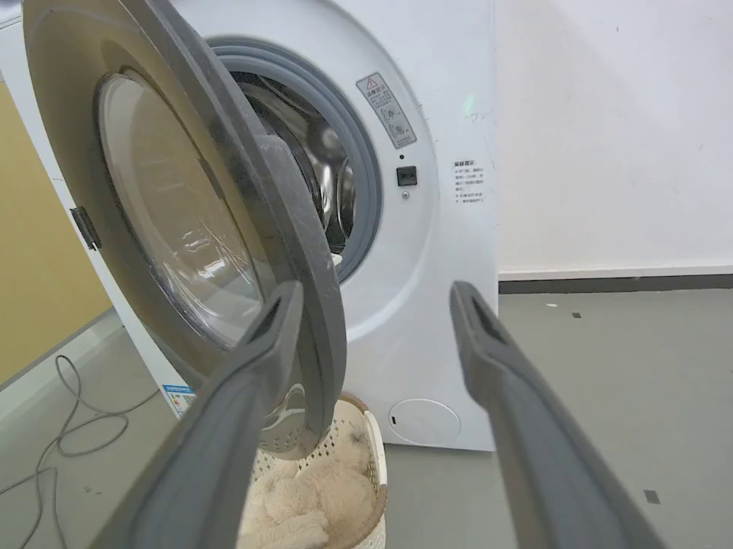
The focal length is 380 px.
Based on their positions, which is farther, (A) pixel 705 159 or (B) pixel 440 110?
(A) pixel 705 159

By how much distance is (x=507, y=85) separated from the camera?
2.512 feet

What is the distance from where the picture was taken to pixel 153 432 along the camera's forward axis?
783 millimetres

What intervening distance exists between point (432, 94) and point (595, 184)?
64.5 centimetres

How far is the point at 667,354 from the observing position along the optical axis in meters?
0.735

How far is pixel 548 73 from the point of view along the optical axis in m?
0.745

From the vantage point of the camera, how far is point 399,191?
0.435m

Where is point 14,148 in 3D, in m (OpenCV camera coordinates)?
(-0.888, -0.319, 0.904)

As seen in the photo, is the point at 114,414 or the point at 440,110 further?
the point at 114,414

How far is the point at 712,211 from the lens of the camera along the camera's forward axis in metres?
0.796

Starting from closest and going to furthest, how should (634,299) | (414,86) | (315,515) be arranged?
(414,86) → (315,515) → (634,299)

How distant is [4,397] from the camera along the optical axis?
893mm

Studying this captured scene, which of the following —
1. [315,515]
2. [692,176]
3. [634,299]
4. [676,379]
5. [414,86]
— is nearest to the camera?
[414,86]

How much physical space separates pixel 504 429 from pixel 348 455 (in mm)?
522

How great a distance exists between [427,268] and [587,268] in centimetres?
66.2

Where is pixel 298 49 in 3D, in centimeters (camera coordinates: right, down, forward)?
(-7.1, -23.6, 38.5)

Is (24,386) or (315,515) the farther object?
(24,386)

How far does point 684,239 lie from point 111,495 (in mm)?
1302

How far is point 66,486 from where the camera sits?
0.695 m

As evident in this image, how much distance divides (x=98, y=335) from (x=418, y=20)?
1.262 meters

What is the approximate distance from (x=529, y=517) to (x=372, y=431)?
1.546ft

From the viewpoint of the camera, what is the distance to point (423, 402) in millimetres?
568

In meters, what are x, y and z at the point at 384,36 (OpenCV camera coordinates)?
(0.017, -0.226, 0.350)
